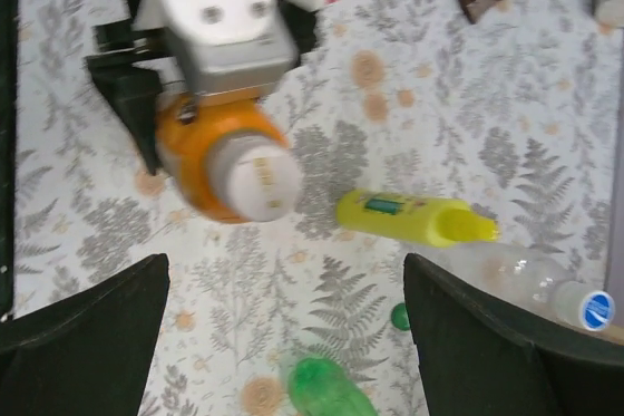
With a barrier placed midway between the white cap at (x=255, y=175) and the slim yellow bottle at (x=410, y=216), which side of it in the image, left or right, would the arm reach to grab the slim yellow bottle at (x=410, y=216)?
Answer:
right
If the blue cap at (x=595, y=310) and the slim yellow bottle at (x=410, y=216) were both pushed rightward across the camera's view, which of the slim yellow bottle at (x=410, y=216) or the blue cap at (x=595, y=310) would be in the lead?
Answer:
the blue cap
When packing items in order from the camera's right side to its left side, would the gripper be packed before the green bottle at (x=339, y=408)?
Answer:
no
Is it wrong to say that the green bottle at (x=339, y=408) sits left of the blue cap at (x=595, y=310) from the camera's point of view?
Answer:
no
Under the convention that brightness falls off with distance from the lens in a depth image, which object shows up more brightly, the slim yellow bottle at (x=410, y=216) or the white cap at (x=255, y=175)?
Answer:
the white cap
